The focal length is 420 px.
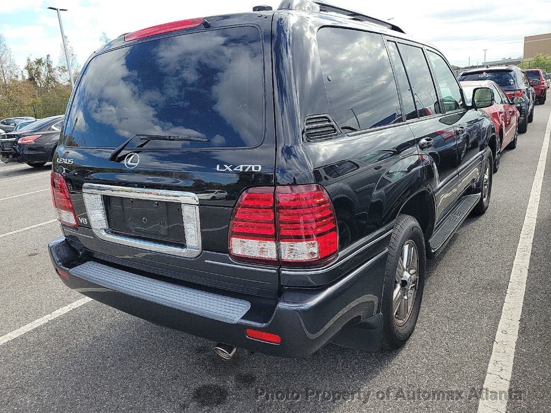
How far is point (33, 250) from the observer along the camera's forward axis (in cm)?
506

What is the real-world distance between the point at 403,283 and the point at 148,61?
80.0 inches

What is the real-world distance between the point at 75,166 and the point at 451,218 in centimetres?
317

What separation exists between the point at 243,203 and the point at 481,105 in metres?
3.70

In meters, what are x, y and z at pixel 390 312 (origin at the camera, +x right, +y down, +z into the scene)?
(0.67, 0.61, 2.45)

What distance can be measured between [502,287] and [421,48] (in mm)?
2084

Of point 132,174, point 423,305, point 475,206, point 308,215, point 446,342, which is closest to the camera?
point 308,215

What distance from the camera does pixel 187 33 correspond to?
223 cm

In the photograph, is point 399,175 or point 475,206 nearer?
point 399,175

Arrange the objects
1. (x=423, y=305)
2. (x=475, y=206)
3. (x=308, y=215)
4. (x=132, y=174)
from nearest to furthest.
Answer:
(x=308, y=215) < (x=132, y=174) < (x=423, y=305) < (x=475, y=206)

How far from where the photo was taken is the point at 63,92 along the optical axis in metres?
37.9

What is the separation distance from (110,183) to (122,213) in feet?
0.59

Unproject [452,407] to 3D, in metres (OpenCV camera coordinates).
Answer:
(0.92, 1.05, 2.22)

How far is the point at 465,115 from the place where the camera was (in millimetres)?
4289

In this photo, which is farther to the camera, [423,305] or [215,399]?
[423,305]

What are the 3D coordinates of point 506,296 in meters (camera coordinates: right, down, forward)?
(1.79, 0.70, 3.30)

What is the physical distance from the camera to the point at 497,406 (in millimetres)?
2197

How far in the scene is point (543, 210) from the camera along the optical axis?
534 centimetres

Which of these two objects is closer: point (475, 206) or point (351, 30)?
point (351, 30)

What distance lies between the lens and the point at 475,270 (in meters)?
3.80

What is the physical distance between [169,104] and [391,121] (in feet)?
4.48

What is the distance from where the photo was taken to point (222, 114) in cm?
202

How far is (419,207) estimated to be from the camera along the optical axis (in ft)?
9.86
